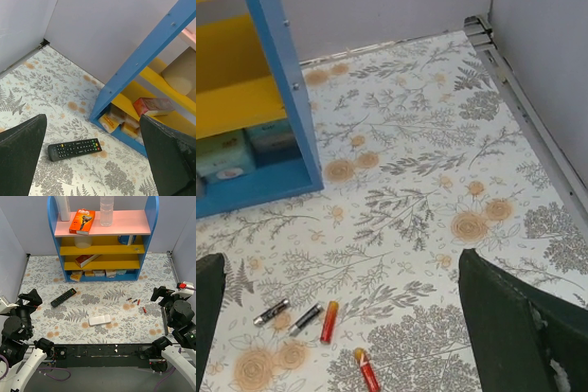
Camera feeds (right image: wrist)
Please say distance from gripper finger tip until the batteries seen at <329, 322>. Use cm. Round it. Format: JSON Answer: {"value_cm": 30}
